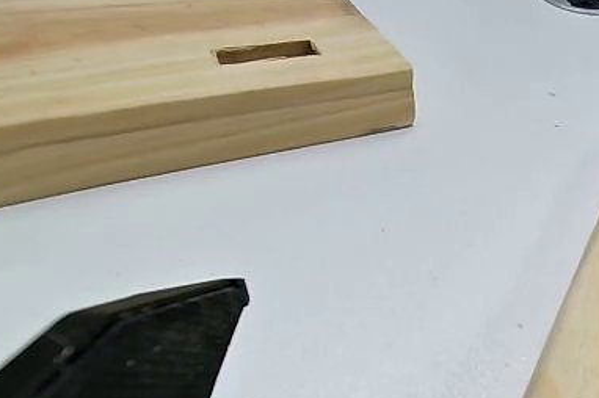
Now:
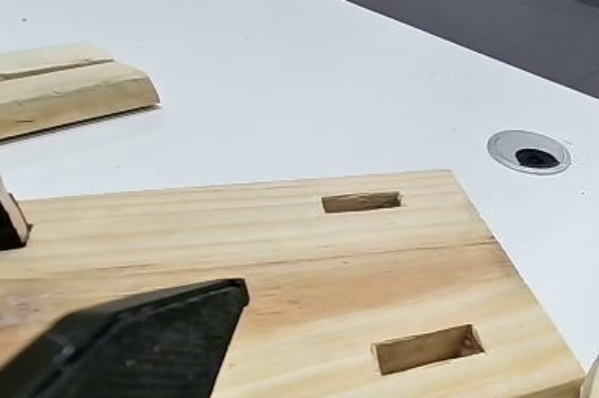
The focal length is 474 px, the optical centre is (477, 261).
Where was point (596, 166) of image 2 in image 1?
out of view
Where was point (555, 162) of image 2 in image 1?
out of view
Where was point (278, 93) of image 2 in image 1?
out of view
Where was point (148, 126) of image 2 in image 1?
out of view
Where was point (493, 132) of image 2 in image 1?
out of view
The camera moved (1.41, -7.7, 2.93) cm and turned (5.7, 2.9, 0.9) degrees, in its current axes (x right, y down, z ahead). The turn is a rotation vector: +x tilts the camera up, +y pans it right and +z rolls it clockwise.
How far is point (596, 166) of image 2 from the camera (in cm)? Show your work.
Same point in image 1: out of view, so can't triangulate
Depth by eye ≈ 32.4 cm
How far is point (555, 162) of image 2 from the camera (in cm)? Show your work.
Same point in image 1: out of view, so can't triangulate
Depth by eye ≈ 32.0 cm
